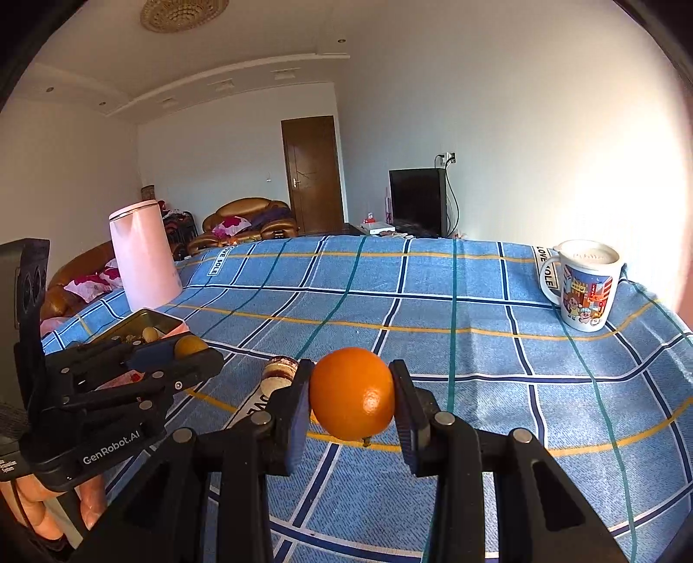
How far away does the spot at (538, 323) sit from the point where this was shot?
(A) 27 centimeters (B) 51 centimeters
(A)
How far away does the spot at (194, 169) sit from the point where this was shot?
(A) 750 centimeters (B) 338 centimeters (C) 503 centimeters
(B)
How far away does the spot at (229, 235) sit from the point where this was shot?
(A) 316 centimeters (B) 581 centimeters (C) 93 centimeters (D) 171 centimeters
(A)
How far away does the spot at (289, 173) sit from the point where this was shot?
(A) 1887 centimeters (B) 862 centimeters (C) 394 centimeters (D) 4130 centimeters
(C)
